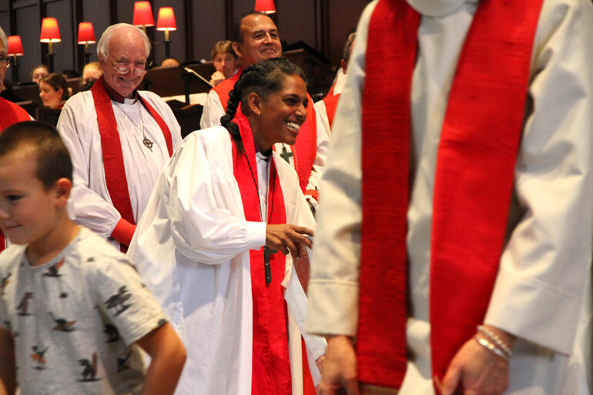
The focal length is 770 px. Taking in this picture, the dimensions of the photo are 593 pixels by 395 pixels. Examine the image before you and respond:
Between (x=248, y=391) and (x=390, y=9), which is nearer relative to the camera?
(x=390, y=9)

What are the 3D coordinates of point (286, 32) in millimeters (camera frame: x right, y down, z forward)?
(-150, -2564, 11969)

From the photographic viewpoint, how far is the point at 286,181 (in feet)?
12.5

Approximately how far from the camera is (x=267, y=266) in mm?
3643

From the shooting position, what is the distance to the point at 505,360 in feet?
4.72

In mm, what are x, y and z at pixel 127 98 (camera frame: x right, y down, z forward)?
(-1045, -614, 4754)

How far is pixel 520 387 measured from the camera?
4.86ft

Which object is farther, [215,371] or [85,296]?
[215,371]

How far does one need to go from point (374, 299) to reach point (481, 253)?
0.25 m

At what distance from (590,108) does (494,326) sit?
1.50 ft

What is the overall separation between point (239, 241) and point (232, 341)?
482 mm

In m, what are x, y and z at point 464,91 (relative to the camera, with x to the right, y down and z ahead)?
(0.33, -0.21, 1.54)

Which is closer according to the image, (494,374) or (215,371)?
(494,374)

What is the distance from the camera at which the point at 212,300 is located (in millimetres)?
3410

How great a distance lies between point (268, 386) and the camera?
3564 millimetres

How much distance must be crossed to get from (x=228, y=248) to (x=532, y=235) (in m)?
1.96

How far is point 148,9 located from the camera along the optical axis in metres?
11.8

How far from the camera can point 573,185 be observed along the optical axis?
4.73 feet

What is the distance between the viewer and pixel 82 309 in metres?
1.66

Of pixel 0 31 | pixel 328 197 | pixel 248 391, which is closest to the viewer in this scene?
pixel 328 197

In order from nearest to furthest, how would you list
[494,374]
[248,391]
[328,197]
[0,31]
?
[494,374]
[328,197]
[248,391]
[0,31]

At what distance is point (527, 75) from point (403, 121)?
266mm

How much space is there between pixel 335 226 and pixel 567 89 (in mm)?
552
